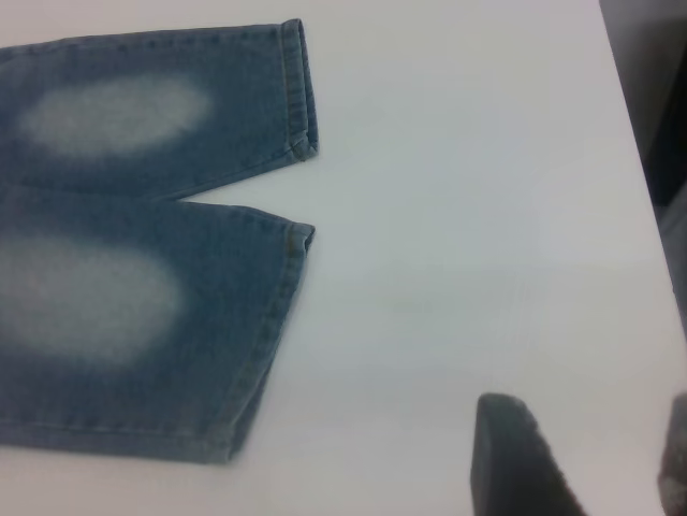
Is the leg hems seen at x=295, y=97 more in the foreground than point x=435, y=342? (yes/no) no
Tell me the distance from the camera to point x=598, y=500. 387 mm
is the camera less than 600 mm away from point x=172, y=443
(yes/no) yes
In this picture, how far from the camera is point x=676, y=427? 405 mm
